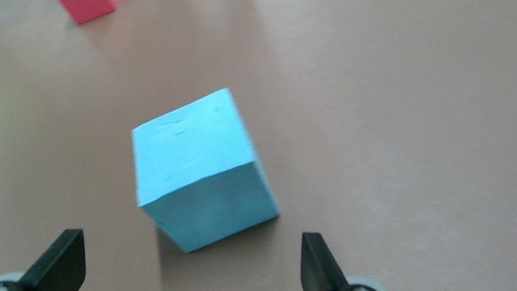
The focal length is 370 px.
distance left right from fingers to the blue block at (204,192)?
Approximately 0.3 centimetres right.

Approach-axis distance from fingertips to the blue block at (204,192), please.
Around 2.6 centimetres forward.

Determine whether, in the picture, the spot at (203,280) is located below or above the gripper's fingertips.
In the picture, the spot at (203,280) is below the gripper's fingertips.

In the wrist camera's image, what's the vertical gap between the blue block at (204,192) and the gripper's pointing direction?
Offset is 1.3 centimetres up.

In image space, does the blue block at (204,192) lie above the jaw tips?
Yes.

